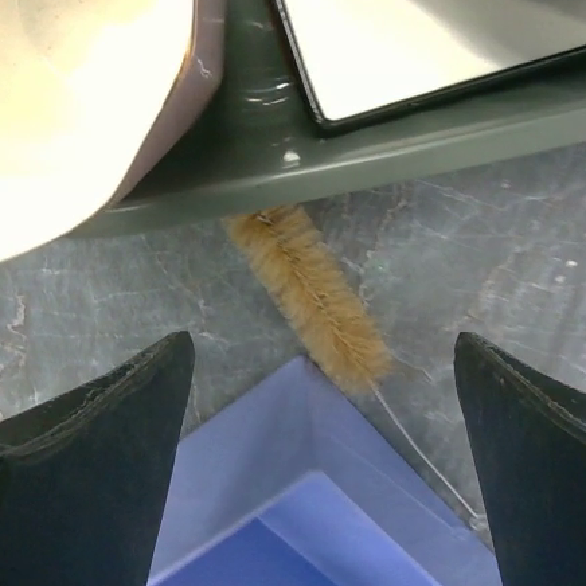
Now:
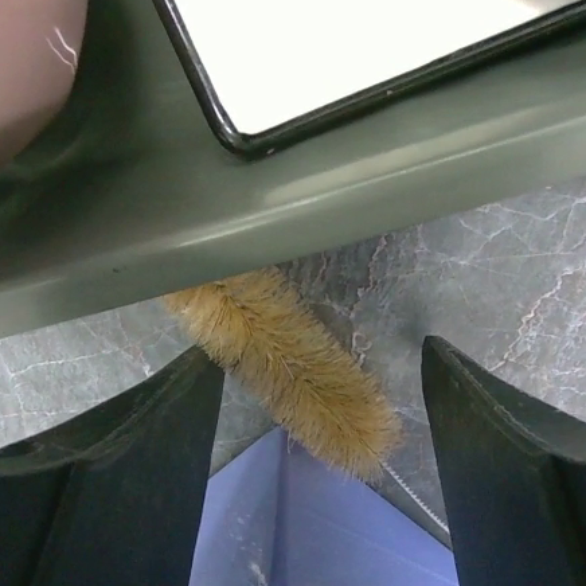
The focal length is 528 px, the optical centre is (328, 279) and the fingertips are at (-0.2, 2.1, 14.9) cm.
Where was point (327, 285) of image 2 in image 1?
[345, 247]
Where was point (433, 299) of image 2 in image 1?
[421, 263]
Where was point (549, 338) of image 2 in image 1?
[502, 300]
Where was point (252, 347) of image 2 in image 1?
[292, 282]
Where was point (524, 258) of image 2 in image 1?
[487, 238]
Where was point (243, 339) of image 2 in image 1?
[287, 275]
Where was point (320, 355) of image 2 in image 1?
[339, 295]
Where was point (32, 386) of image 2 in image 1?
[109, 312]
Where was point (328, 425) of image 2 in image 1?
[340, 353]
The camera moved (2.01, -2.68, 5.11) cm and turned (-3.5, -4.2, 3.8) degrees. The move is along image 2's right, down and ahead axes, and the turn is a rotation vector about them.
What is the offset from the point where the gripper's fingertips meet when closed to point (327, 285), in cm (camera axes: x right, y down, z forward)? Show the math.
Match in image 1: (345, 247)
Lens distortion: small
Corrected for the turn = (345, 247) rotated by (3.5, 4.2, -3.8) degrees = (381, 212)
Shift in y = 212 − 285 = -73 px
Pixels from centre = 212 − 279 = -67 px
Depth = (focal length × move down − pixels from centre × move ahead) ÷ shift = (528 × (-2.68) − (-67) × 5.11) ÷ (-73) = (-1415.04 − (-342.37)) ÷ (-73) = -1072.67 ÷ (-73) = 14.7 cm
Right of the camera = (x − centre x) × depth ÷ focal length = (327 − 328) × 14.7 ÷ 528 = 0.0 cm
Down from the camera = (y − centre y) × depth ÷ focal length = (285 − 279) × 14.7 ÷ 528 = 0.2 cm
Offset = (right, down, depth) − fingertips = (0.0, 0.2, 14.7) − (-0.2, 2.1, 14.9) = (0.2, -1.9, -0.2) cm
Would the fingertips close on that exact spot? maybe
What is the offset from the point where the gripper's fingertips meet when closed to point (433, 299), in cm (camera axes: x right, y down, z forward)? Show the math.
Match in image 1: (421, 263)
Lens distortion: small
Corrected for the turn = (421, 263) rotated by (3.5, 4.2, -3.8) degrees = (460, 223)
Shift in y = 223 − 299 = -76 px
Pixels from centre = 223 − 279 = -56 px
Depth = (focal length × move down − pixels from centre × move ahead) ÷ shift = (528 × (-2.68) − (-56) × 5.11) ÷ (-76) = (-1415.04 − (-286.16)) ÷ (-76) = -1128.88 ÷ (-76) = 14.9 cm
Right of the camera = (x − centre x) × depth ÷ focal length = (433 − 328) × 14.9 ÷ 528 = 3.0 cm
Down from the camera = (y − centre y) × depth ÷ focal length = (299 − 279) × 14.9 ÷ 528 = 0.6 cm
Offset = (right, down, depth) − fingertips = (3.0, 0.6, 14.9) − (-0.2, 2.1, 14.9) = (3.2, -1.5, 0.0) cm
Would the fingertips close on that exact spot? maybe
